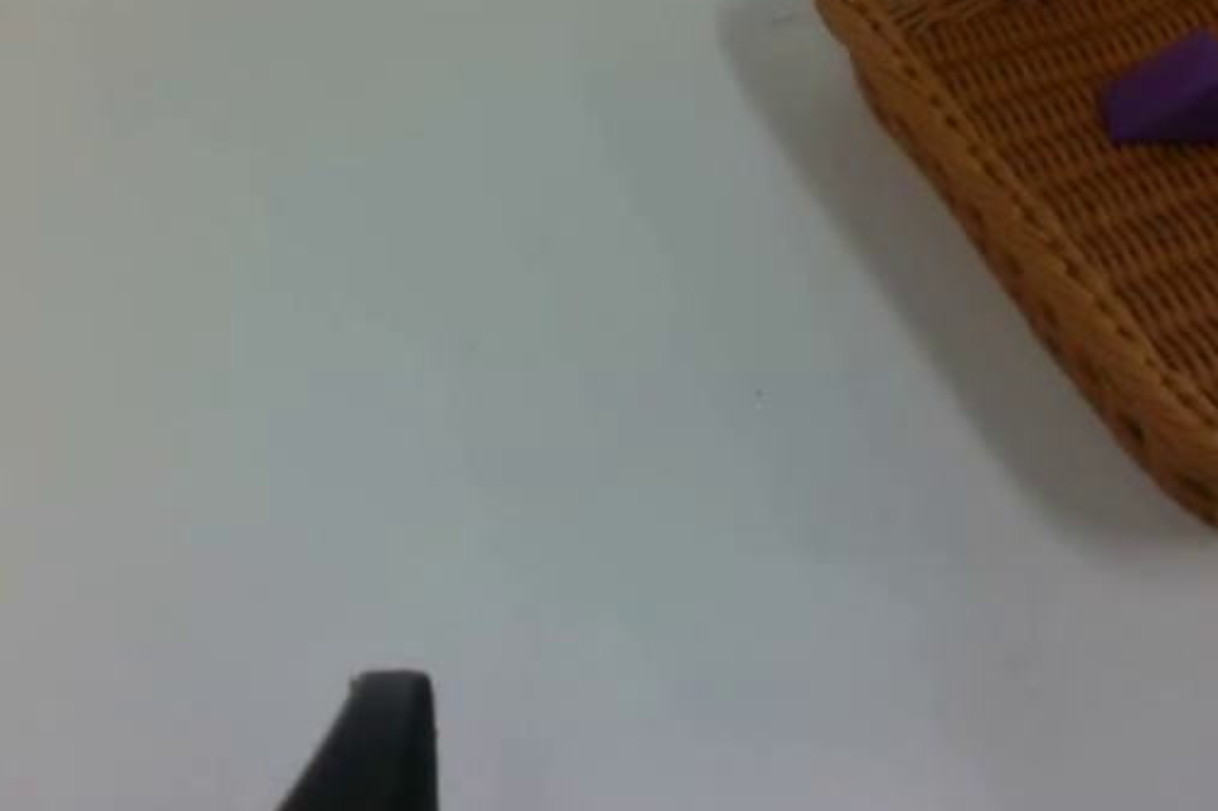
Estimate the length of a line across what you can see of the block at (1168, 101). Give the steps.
True size ≈ 3.5 cm
Edges: (1168, 47), (1168, 144)
Size in the image = 144 - 47 = 97 px
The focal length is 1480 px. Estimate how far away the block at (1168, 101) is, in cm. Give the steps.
Depth = focal length · true size / size in the image = 1480 · 3.5 / 97 = 53.4 cm
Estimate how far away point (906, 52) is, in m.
0.502
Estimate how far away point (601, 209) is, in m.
0.550
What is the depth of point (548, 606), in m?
0.441
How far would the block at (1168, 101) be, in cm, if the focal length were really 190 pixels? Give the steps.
Depth = focal length · true size / size in the image = 190 · 3.5 / 97 = 6.9 cm
